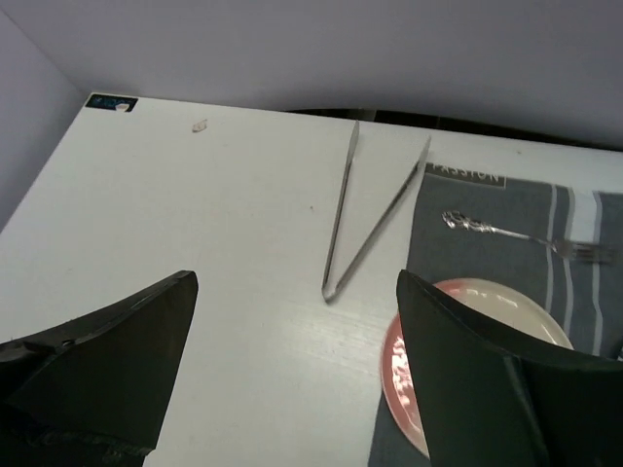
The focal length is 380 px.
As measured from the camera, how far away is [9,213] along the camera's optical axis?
66.2 centimetres

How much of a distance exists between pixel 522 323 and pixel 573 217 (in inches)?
6.30

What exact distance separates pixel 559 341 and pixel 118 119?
2.516 ft

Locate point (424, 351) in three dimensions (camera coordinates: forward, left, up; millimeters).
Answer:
(117, -35, -35)

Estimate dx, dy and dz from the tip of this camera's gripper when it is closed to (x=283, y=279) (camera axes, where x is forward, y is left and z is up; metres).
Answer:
(0.361, 0.031, -0.037)

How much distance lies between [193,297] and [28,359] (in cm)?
8.6

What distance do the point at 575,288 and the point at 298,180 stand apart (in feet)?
1.257

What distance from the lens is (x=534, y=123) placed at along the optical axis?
0.543 metres

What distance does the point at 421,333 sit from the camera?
0.394 ft

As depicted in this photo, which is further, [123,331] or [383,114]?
[383,114]

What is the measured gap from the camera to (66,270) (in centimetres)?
57.5

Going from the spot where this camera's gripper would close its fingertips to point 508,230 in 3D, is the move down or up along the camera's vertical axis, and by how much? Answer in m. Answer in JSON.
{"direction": "up", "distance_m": 0.028}

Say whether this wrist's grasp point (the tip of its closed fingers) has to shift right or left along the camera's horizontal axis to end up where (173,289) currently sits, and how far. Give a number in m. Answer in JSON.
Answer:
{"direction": "left", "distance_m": 0.040}

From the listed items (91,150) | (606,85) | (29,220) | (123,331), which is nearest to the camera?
(123,331)

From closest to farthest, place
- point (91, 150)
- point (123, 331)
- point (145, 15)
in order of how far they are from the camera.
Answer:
point (123, 331), point (145, 15), point (91, 150)

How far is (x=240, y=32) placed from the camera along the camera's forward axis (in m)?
0.542

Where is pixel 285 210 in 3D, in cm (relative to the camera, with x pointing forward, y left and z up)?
(55.5, 3.8, 4.2)

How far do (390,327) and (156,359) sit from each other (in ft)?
1.225

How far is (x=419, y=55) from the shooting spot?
501 mm

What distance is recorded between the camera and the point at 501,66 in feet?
1.570

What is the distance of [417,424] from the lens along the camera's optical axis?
404 mm

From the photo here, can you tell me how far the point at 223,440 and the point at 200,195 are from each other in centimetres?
34.7

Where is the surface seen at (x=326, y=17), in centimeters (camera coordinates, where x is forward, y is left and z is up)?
(48.8, -1.9, 28.7)

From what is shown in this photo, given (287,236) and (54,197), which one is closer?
(287,236)

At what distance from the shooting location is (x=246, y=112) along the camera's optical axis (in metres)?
0.652

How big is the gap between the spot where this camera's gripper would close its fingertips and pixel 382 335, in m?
0.337
